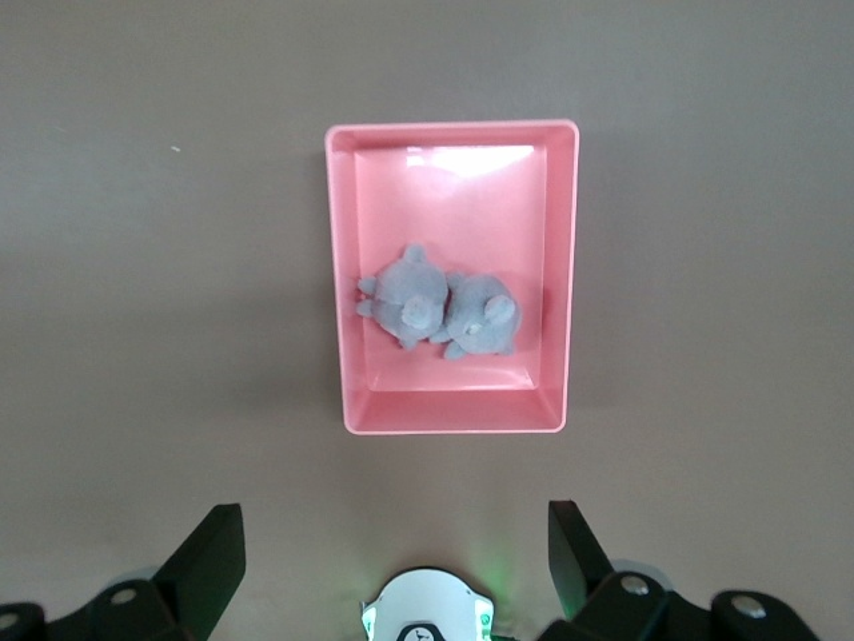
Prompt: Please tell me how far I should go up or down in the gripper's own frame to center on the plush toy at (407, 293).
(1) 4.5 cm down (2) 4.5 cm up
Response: 2

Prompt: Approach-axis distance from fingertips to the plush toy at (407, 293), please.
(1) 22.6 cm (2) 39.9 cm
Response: 2

